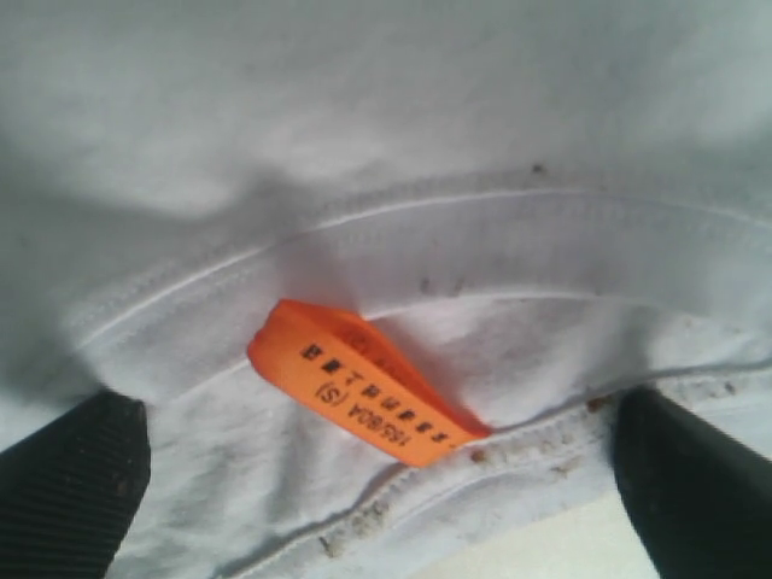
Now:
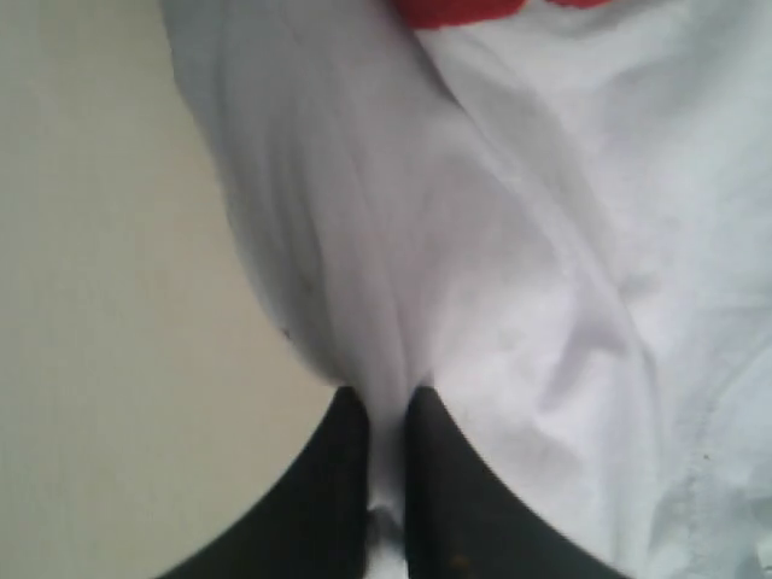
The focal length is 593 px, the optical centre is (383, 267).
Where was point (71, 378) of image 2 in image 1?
out of view
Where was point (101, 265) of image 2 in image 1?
out of view
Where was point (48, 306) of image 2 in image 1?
out of view
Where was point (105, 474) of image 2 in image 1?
out of view
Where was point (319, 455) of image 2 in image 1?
on the gripper
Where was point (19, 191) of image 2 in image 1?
out of view
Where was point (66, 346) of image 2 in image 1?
out of view
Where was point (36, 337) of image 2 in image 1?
out of view
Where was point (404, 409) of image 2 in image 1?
on the gripper
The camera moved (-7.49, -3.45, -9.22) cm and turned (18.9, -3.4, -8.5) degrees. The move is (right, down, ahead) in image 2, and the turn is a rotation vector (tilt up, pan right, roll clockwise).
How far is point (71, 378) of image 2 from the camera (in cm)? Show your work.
Same point in image 1: out of view, so can't triangulate
Depth ≈ 23.7 cm
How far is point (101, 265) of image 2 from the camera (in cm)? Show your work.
Same point in image 1: out of view, so can't triangulate
Depth ≈ 23.6 cm
